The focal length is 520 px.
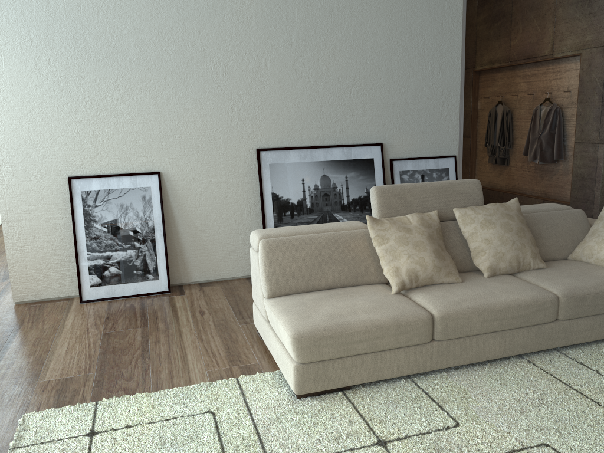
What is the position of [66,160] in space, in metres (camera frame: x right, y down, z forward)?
(-1.83, -0.51, 4.08)

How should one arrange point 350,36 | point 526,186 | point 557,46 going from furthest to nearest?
point 526,186 > point 557,46 > point 350,36

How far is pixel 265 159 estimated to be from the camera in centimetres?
450

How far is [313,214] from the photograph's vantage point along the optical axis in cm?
463

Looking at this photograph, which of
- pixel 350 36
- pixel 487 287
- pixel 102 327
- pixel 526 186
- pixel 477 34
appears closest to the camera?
pixel 487 287

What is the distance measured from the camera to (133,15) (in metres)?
4.03

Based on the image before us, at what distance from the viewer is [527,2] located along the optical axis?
647 cm

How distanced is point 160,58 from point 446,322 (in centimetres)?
298

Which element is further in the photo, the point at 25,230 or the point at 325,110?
the point at 325,110

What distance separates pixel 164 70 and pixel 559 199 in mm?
4875

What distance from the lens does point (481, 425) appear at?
7.62 feet

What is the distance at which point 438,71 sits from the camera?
4.86m

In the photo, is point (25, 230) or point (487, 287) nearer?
point (487, 287)

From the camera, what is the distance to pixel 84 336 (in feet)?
11.4

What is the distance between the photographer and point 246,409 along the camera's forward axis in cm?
250

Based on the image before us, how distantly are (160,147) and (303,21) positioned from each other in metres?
1.60

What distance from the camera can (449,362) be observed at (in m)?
2.79

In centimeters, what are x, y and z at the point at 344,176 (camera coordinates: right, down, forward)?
(38, -45, 471)

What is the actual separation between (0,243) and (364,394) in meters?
5.47

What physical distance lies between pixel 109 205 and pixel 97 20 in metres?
1.41

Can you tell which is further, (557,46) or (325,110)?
(557,46)

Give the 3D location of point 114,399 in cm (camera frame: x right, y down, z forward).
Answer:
(-95, 87, 263)

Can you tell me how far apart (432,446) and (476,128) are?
6.47 meters
